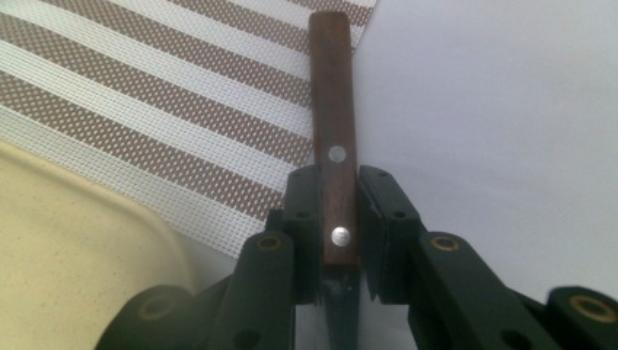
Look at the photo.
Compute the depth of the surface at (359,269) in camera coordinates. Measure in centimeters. Approx. 8.4 centimeters.
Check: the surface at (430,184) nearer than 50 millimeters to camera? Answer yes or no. No.
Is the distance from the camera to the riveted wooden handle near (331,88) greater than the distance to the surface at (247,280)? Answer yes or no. Yes.
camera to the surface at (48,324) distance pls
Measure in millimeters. Approx. 90 millimeters.
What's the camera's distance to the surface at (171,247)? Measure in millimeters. Approx. 97 millimeters.
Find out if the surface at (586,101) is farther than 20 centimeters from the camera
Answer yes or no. No.
